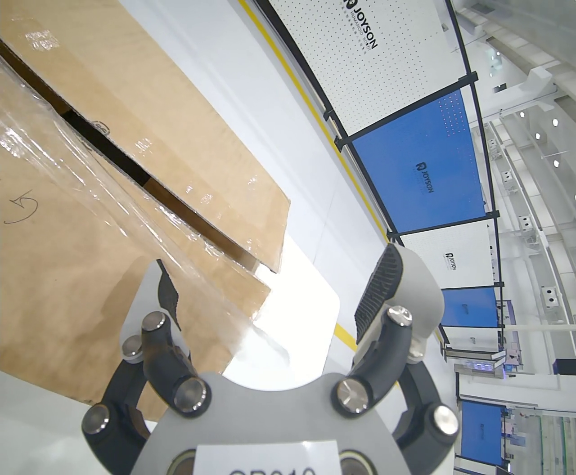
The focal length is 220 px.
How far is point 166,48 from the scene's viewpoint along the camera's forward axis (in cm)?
102.6

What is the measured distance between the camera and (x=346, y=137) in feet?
7.05

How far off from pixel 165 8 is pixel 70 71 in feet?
4.97

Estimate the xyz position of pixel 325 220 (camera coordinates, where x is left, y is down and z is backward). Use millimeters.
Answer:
(-369, -106, -1763)

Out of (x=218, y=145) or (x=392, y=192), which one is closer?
(x=218, y=145)

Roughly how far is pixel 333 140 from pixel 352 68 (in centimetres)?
60.1

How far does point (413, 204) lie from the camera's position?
7.872 ft

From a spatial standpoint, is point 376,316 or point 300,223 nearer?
point 376,316

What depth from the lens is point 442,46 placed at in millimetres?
1362

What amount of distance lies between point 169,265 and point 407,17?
214.7 cm

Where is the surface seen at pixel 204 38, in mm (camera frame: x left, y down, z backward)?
(435, -1146, -1202)

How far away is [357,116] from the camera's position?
77.41 inches

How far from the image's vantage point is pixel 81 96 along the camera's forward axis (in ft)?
0.39

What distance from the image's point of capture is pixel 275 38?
5.569 feet

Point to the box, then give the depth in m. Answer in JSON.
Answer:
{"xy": [112, 179], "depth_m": 0.126}

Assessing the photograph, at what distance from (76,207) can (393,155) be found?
246.2 cm

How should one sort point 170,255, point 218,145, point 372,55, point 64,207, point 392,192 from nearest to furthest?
point 64,207, point 170,255, point 218,145, point 372,55, point 392,192

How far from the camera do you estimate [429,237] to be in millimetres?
2609
